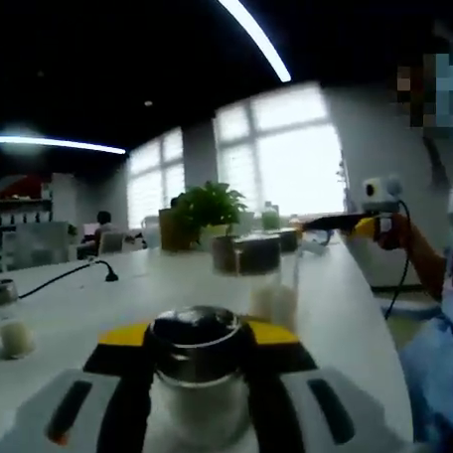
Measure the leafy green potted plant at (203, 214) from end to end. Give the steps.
Actual span ≈ 33.3 cm
Edges: (186, 232), (229, 189)
Span in pixels = √((229 − 186)² + (232 − 189)²) = 61 px
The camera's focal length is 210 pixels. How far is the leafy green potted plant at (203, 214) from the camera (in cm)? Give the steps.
Depth = focal length × actual span / span in pixels = 210 × 33.3 / 61 = 114.6 cm
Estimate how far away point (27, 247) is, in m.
1.094
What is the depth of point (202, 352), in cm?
7.2
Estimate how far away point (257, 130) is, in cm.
250.9
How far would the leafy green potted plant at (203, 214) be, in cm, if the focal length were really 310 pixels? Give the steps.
Depth = focal length × actual span / span in pixels = 310 × 33.3 / 61 = 169.2 cm
